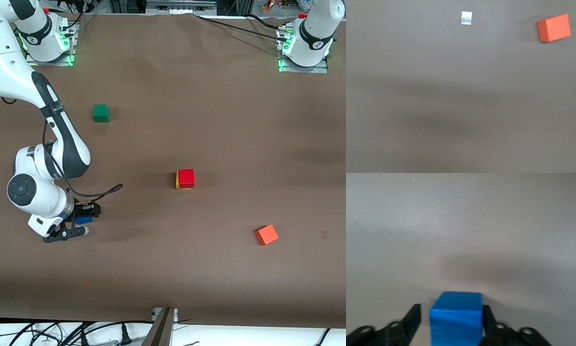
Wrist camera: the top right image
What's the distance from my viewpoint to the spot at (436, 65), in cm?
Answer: 56 centimeters
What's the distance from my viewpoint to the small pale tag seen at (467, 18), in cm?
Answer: 54 centimeters
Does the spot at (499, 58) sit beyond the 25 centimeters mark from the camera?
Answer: yes
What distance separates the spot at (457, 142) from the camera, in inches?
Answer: 24 inches
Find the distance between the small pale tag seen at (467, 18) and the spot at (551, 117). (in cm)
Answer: 34 centimeters
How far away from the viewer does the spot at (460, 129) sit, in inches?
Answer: 23 inches
